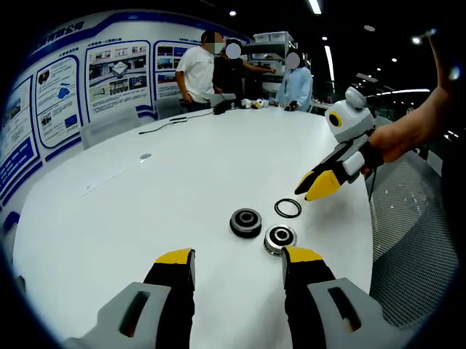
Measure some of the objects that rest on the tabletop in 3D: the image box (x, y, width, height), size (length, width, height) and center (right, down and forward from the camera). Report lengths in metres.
- black metal bearing: [229, 208, 32, 30]; [0.042, 0.039, 0.021]; [0.017, 0.069, 0.207] m

